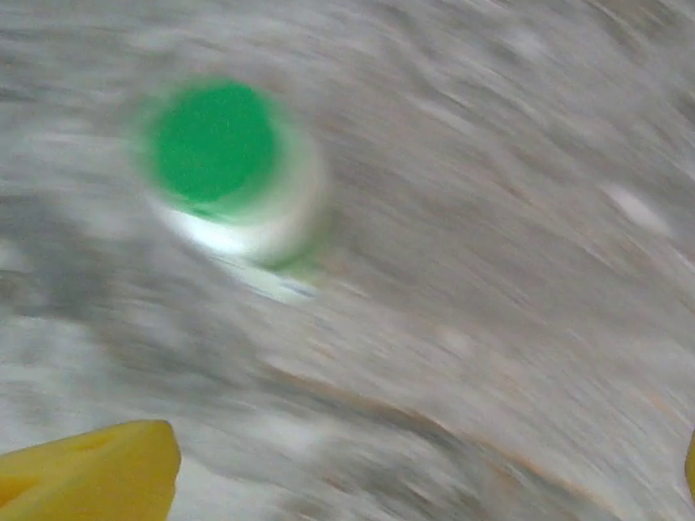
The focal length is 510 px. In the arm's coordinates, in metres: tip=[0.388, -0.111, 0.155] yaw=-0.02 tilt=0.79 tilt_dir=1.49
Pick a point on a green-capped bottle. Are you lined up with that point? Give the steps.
Green-capped bottle: at (233, 166)
Where the gripper would land if lowered straight down: (412, 443)
Offset right in the picture ~ -0.052 m
Offset up in the picture ~ 0.073 m
Picture right, in the arm's axes = (cos(yaw), sin(yaw)) = (cos(-0.02), sin(-0.02)) = (1.000, -0.020)
Picture up, in the arm's axes = (-sin(yaw), cos(yaw)) = (0.020, 1.000)
Move = offset right * picture right + offset up * picture up = -0.052 * (1.000, -0.020) + 0.073 * (0.020, 1.000) = (-0.051, 0.074) m
Goal = tip + move = (0.388, -0.111) + (-0.051, 0.074) = (0.337, -0.037) m
Distance to move = sqrt((-0.051)**2 + 0.074**2) = 0.090 m
Lined up (within 0.02 m)? 0.090 >= 0.02, so no
